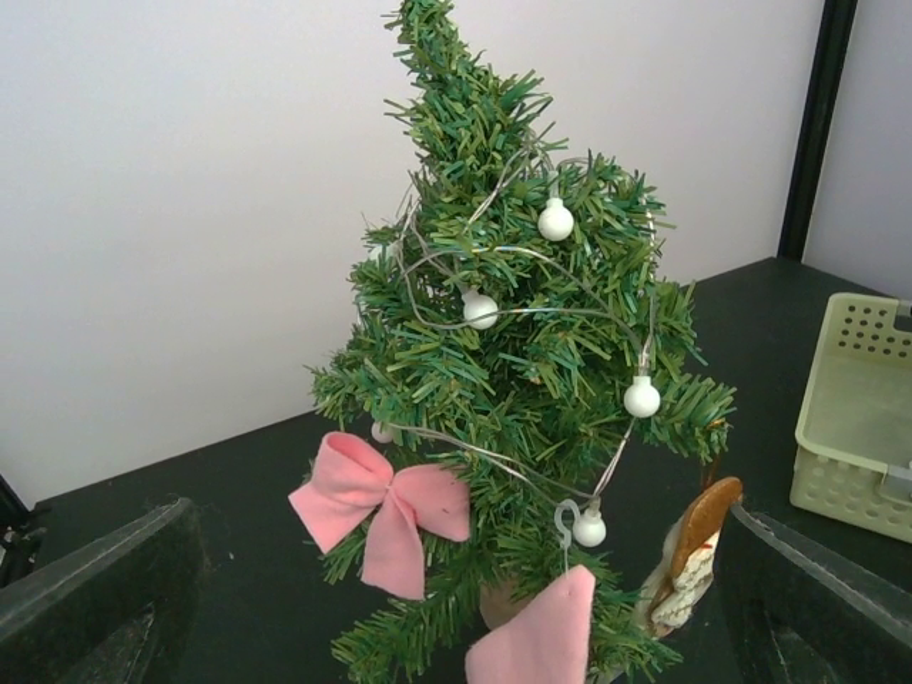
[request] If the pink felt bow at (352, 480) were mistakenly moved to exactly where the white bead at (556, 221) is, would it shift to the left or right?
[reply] right
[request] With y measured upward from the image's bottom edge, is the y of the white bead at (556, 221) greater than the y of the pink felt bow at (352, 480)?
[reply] yes
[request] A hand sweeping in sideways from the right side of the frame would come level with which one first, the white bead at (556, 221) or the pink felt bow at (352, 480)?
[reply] the white bead
